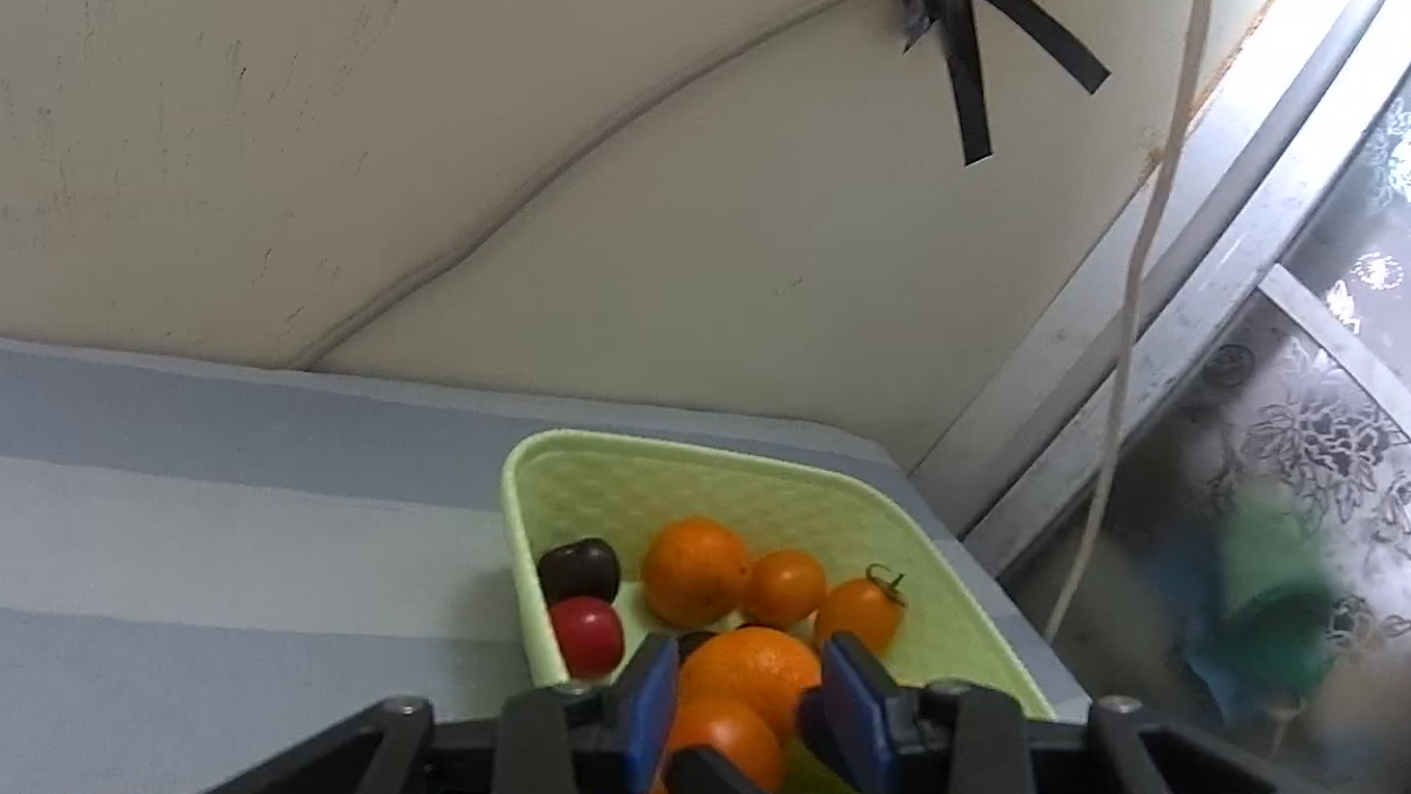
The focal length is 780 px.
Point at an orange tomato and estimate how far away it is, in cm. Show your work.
Location: (788, 581)
Edges: (750, 578), (822, 597)
Apparent span = sqrt((822 - 750)^2 + (597 - 578)^2) = 74 px
True span: about 2.7 cm
Distance from the camera = focal length * true span / apparent span = 780 * 2.7 / 74 = 28.5 cm
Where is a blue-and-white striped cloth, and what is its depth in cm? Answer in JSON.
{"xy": [170, 572], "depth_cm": 17.4}
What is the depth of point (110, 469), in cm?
18.3
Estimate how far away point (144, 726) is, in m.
0.138
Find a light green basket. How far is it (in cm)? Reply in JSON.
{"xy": [568, 482], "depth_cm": 24.1}
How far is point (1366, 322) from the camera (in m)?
0.387
